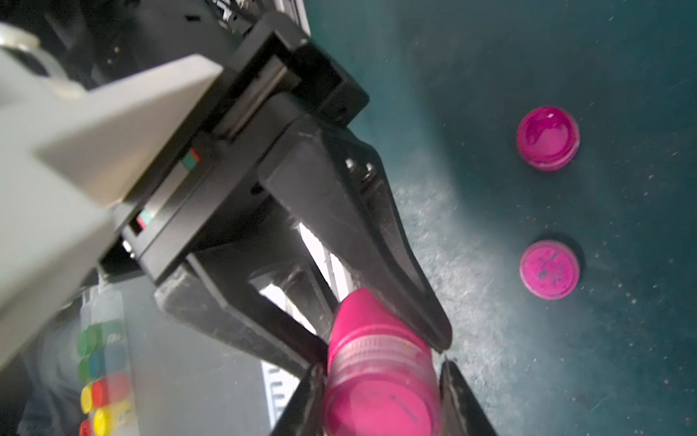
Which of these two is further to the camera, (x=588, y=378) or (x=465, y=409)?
(x=588, y=378)

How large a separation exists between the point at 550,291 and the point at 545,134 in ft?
0.288

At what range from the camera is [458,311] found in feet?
0.770

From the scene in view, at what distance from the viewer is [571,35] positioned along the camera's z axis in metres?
0.192

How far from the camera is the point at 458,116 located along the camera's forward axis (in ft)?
0.771

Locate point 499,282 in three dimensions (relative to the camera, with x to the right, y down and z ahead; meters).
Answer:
(0.105, 0.041, 0.218)

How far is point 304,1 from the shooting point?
1.080 ft

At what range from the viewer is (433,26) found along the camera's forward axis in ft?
0.810

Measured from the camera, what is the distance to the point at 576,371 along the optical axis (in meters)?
0.193

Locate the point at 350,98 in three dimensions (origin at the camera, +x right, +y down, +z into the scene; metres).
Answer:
(0.001, -0.042, 0.120)

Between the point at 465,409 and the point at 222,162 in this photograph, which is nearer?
the point at 465,409

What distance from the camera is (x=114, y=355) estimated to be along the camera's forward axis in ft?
1.740

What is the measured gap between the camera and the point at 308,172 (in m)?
0.091

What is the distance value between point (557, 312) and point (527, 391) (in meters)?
0.053

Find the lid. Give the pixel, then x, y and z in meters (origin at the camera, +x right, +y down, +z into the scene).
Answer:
(377, 415), at (0.008, 0.047, 0.086)

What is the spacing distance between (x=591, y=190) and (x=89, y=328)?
2.201 ft

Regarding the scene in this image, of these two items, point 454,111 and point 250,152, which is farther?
point 454,111
